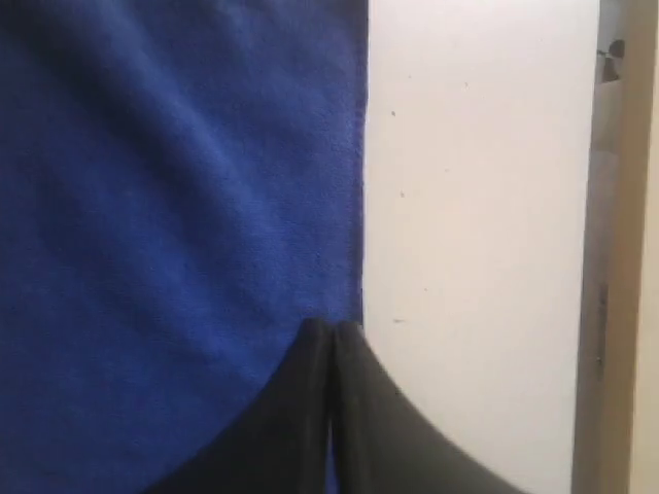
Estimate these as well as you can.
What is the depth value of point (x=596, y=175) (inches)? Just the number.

13.0

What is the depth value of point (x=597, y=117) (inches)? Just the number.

12.8

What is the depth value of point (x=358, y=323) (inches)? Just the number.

9.4

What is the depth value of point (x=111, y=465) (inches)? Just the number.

7.7

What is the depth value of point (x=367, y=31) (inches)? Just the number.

9.4

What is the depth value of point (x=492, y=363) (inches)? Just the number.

10.8

